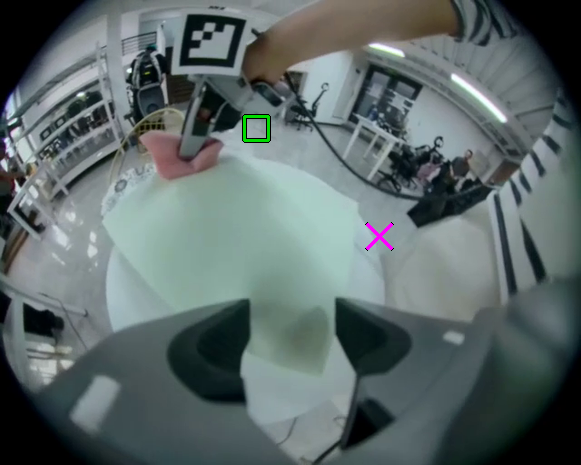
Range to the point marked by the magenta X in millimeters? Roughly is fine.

1345

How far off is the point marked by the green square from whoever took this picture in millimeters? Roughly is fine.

2171

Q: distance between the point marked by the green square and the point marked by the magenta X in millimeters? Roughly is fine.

2715

